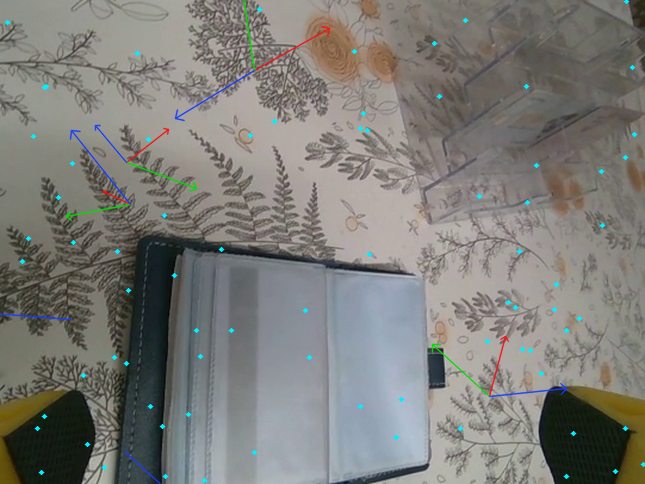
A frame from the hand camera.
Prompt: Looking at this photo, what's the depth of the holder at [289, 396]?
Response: 19.2 centimetres

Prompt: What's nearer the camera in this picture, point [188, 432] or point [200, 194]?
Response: point [188, 432]

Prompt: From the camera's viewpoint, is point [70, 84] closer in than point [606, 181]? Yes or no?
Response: yes

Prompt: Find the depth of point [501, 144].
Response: 30.5 centimetres

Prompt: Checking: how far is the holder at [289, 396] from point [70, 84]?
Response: 15.0 centimetres

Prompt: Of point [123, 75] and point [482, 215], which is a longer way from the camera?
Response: point [482, 215]

